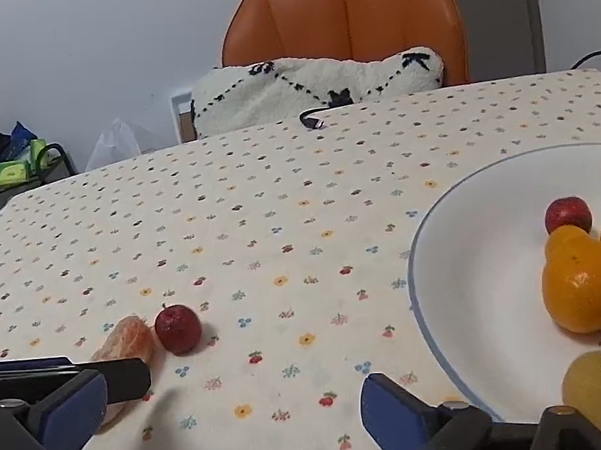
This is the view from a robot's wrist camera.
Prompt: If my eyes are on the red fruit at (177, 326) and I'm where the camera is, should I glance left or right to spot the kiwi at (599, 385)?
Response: right

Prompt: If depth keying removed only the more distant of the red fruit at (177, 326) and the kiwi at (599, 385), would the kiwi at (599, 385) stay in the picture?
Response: yes

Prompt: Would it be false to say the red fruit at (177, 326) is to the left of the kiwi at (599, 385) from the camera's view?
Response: no

